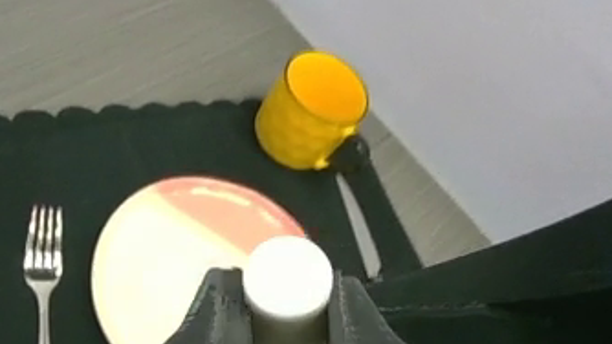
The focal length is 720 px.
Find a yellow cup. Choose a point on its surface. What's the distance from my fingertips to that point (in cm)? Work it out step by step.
Where the fingertips would meet: pixel (289, 289), depth ≈ 14.9 cm
Yellow cup: pixel (314, 107), depth ≈ 67.7 cm
Ahead = object depth - fingertip depth = 67.7 - 14.9 = 52.8 cm
Right of the fingertips ≈ 1.1 cm
Down from the fingertips ≈ -10.7 cm
Distance = √(ahead² + right² + down²) = √(52.8² + 1.1² + (-10.7)²) = 53.9 cm
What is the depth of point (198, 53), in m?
0.75
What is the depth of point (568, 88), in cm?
71.7
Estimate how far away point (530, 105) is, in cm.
75.3
